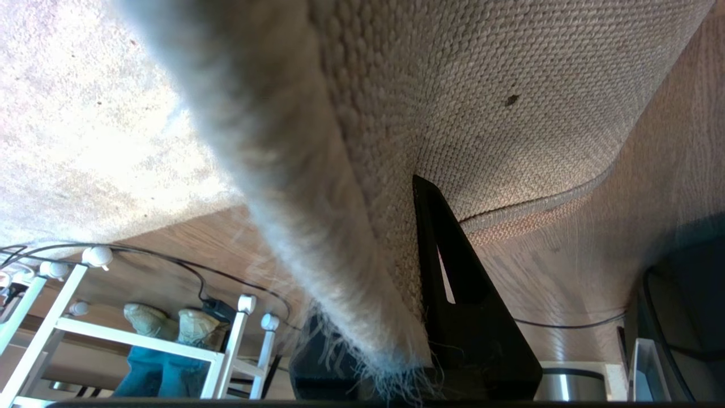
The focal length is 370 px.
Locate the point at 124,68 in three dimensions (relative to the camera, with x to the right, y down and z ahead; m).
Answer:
(-0.211, -0.123, 0.319)

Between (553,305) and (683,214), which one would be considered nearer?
(683,214)

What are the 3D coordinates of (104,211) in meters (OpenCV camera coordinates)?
(-0.409, 0.005, 0.569)

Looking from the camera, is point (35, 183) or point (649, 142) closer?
point (649, 142)

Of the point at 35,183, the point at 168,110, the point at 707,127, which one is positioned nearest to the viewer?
the point at 707,127

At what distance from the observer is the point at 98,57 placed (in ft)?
1.021

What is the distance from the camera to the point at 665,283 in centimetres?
44.7

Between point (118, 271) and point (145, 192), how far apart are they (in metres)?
0.486

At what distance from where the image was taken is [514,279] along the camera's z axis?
1.856ft

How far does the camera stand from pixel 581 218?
40.7 cm

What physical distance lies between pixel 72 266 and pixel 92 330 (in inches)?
9.10

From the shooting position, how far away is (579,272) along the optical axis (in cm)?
52.5

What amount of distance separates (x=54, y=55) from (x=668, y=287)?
686mm

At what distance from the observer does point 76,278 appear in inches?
26.74

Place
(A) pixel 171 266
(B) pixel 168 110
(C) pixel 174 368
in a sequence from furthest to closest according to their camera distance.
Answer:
(C) pixel 174 368 > (A) pixel 171 266 > (B) pixel 168 110

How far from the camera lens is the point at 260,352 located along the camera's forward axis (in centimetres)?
100.8

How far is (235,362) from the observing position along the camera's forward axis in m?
0.796

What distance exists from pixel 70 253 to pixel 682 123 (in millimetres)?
984

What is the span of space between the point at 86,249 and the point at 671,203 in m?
0.919

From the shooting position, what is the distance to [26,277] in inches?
34.54

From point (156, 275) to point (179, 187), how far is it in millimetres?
476

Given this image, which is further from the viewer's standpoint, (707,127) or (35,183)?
(35,183)

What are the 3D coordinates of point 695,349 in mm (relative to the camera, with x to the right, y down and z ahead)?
(340, 146, 376)
